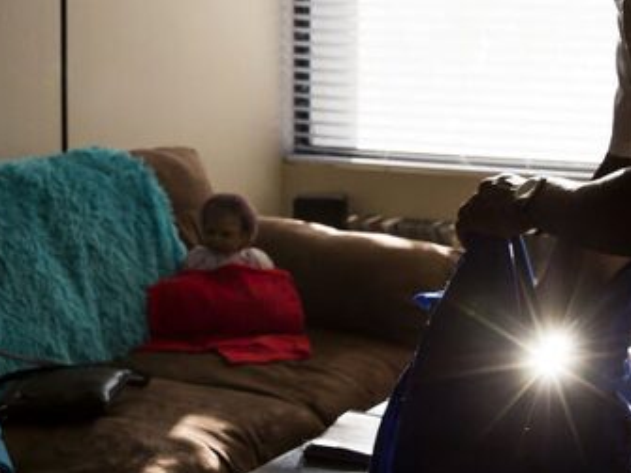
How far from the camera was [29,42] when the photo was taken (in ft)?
11.5

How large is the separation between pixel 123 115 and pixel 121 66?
0.13 m

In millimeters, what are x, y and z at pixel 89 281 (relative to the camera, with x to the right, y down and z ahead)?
(-504, 101, 3110)

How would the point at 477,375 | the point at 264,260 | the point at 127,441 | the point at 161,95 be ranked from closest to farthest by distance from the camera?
the point at 477,375 → the point at 127,441 → the point at 264,260 → the point at 161,95

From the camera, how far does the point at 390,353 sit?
326 centimetres

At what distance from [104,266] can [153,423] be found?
0.68 m

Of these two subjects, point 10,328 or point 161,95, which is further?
point 161,95

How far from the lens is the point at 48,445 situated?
8.02ft

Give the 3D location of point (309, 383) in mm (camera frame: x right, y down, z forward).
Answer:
(-12, 310, 2945)

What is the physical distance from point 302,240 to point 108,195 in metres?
0.51

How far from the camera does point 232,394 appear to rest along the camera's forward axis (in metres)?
2.81

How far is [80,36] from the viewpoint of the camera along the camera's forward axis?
3659mm

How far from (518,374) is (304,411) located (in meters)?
1.40

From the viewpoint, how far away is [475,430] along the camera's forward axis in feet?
4.68

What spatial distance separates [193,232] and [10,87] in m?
0.58

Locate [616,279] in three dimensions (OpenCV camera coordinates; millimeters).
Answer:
(326, 47, 1513)

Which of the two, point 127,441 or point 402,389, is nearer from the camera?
point 402,389

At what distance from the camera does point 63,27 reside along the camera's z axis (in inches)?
136

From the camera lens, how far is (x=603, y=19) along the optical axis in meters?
3.98

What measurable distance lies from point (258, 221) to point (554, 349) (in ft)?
6.92

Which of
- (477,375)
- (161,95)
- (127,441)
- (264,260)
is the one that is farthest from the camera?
(161,95)

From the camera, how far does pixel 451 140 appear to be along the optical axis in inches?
169

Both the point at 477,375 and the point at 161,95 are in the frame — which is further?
the point at 161,95
